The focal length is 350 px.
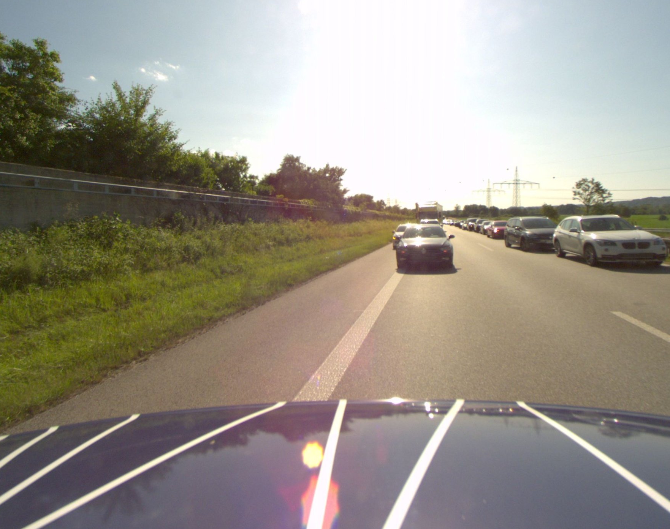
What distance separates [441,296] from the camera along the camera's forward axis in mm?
7670

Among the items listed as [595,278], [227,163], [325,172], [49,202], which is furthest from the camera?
[325,172]

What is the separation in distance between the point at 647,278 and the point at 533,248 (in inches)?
263

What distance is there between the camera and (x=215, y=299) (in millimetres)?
7792

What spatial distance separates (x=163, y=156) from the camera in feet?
40.2

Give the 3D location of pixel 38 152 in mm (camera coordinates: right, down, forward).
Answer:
(-7711, -2916, 8936)

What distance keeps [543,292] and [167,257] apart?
32.0 ft

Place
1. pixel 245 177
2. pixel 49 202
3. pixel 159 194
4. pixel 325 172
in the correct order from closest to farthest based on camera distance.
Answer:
1. pixel 49 202
2. pixel 159 194
3. pixel 245 177
4. pixel 325 172

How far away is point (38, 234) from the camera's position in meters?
7.95

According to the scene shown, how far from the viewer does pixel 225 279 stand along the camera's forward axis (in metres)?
10.6

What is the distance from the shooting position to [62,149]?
377 inches

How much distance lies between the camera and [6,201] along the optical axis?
7313 mm

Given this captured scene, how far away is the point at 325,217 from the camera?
28.6 m

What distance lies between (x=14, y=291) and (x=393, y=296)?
23.4 feet

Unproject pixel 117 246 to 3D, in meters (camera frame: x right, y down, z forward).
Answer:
(-5.53, -0.48, 8.94)

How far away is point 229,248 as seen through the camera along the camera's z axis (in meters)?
12.9

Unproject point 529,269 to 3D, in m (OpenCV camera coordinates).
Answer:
(6.22, 0.12, 10.96)

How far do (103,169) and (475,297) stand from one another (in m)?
11.5

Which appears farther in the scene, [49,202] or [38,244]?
[49,202]

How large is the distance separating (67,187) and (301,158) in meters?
19.7

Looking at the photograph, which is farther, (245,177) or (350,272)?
(245,177)

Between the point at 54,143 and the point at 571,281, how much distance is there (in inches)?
560
